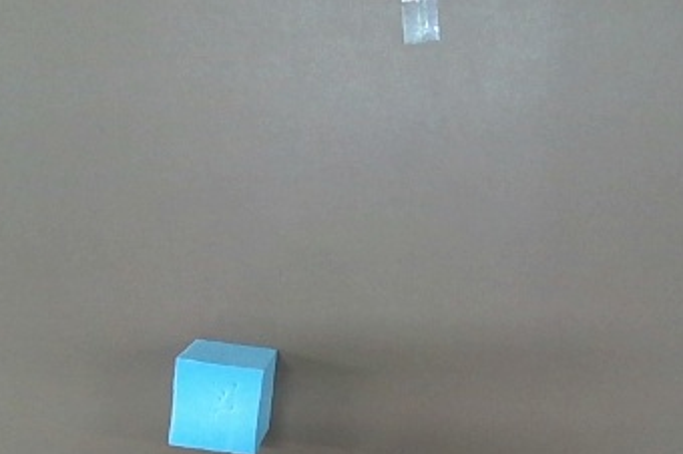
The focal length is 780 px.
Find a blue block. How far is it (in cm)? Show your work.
Location: (221, 404)
Edges: (174, 392), (270, 402)
Size in pixels = √((270 - 174)² + (402 - 392)²) = 97 px
Actual size ≈ 6.3 cm
Depth = focal length · actual size / size in pixels = 780 · 6.3 / 97 = 50.7 cm
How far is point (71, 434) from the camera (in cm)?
58.1
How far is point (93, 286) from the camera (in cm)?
56.2
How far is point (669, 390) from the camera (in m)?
0.555
